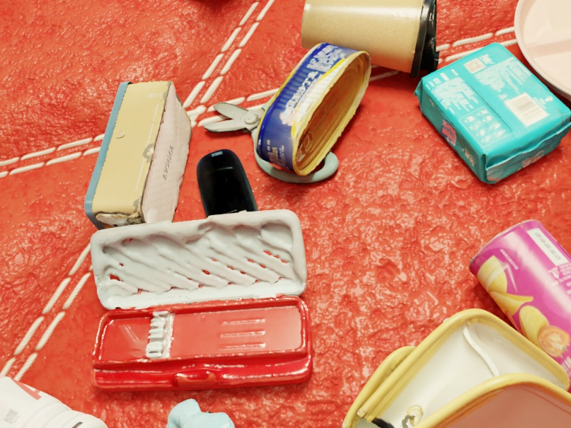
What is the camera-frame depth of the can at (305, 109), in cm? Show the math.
Edge pixels: (349, 48), (273, 166)
Real size parallel to the image plane ≈ 13.8 cm
Size in the image = √((349 − 273)² + (166 − 48)²) = 140 px
Focal length ≈ 650 px
Distance = focal length × real size / size in the image = 650 × 13.8 / 140 = 64.1 cm
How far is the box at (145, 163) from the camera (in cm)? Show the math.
Edge pixels: (158, 81), (125, 225)
Real size parallel to the image plane ≈ 15.3 cm
Size in the image = √((158 − 125)² + (225 − 81)²) = 148 px
Distance = focal length × real size / size in the image = 650 × 15.3 / 148 = 67.2 cm
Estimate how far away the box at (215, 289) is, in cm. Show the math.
Edge pixels: (95, 282), (306, 282)
Real size parallel to the image plane ≈ 19.0 cm
Size in the image = 306 − 95 = 211 px
Distance = focal length × real size / size in the image = 650 × 19.0 / 211 = 58.5 cm
